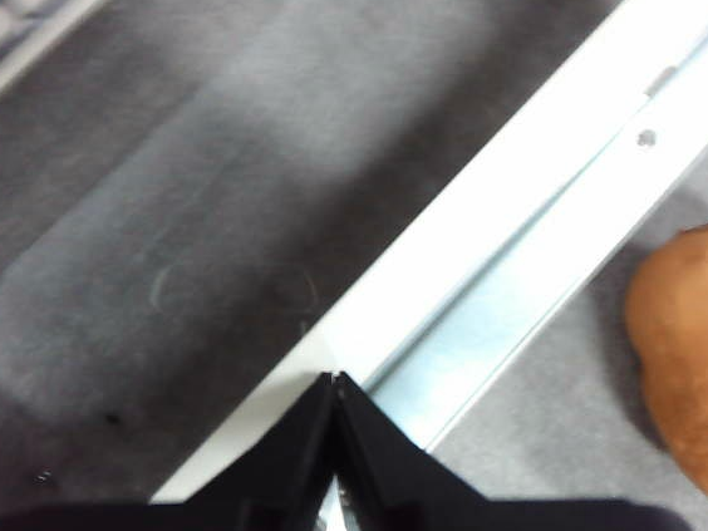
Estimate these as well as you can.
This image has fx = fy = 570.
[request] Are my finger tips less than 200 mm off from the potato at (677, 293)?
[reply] Yep.
